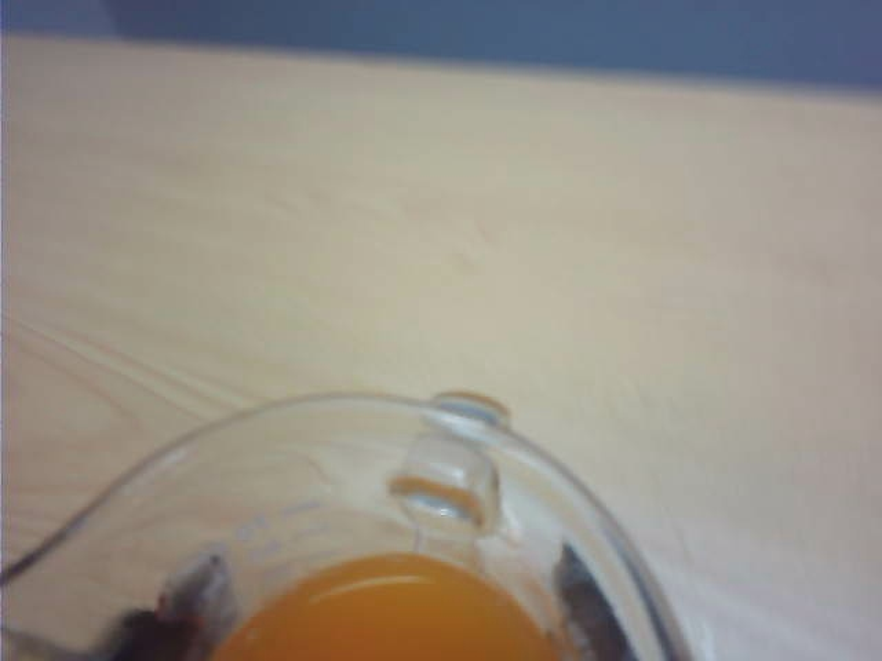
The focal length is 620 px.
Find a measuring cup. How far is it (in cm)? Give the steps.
Position in the image: (295, 488)
Edge pixels: (64, 527), (618, 527)
Size in pixels = 618 − 64 = 554 px
Physical size ≈ 19.5 cm
Distance from the camera = focal length × physical size ÷ size in pixels = 620 × 19.5 ÷ 554 = 21.8 cm
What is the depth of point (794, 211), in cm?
33.0
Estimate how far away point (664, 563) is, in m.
0.201
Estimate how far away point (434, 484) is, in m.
0.224
